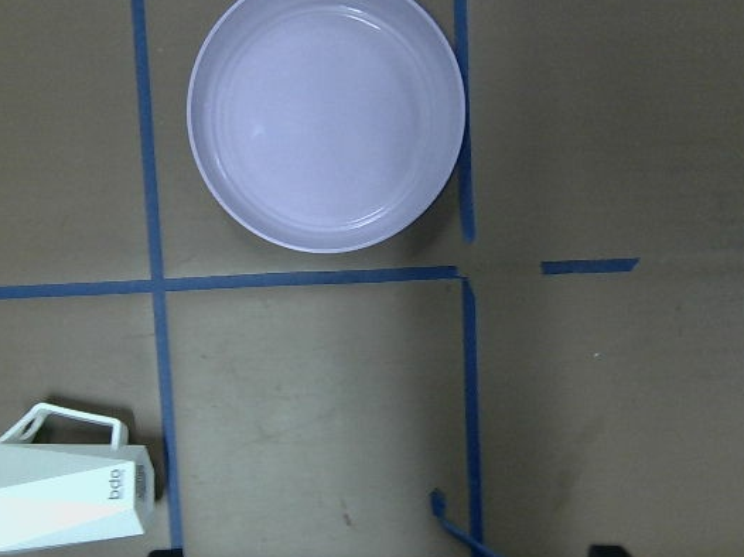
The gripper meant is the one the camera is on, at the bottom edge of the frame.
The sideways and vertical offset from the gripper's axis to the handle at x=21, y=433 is 10.1 inches left and 2.6 inches down.
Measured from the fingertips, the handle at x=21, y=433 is 17.0 inches away.
